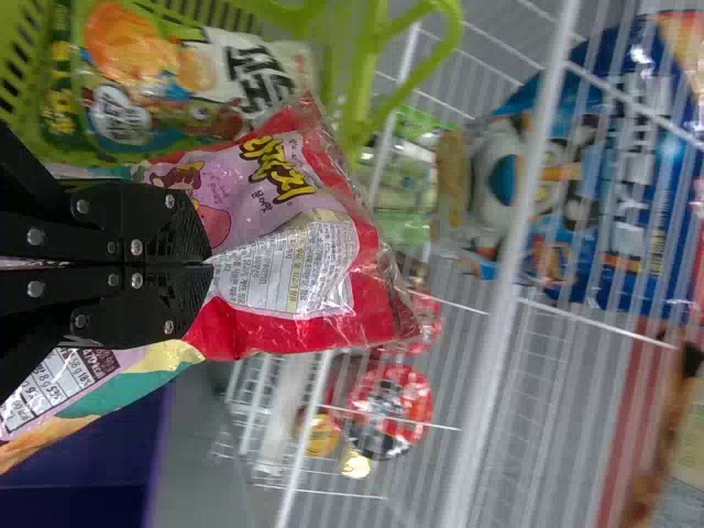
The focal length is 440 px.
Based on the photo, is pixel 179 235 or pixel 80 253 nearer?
pixel 80 253

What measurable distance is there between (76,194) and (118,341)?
4.4 centimetres

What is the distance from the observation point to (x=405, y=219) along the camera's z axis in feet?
2.618

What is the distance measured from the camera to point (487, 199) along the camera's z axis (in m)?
0.475

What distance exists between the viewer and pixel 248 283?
20.2cm

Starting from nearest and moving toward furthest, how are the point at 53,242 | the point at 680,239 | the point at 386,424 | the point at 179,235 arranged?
the point at 53,242 < the point at 179,235 < the point at 680,239 < the point at 386,424

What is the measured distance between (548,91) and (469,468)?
0.784 ft

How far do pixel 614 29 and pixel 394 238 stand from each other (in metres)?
0.468

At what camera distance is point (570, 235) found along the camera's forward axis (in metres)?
0.406

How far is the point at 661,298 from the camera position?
0.379 metres

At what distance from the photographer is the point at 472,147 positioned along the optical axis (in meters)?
0.502

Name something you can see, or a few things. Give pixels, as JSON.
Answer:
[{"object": "green snack bag", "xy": [143, 88]}]

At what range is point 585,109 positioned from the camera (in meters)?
0.411

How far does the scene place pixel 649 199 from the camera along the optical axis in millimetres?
377

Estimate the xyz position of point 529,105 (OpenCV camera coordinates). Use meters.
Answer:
(0.185, -0.168, 0.462)

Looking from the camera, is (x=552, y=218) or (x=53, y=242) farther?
(x=552, y=218)

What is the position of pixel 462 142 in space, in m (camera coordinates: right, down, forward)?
(0.126, -0.143, 0.519)

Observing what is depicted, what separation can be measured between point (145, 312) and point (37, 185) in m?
0.051
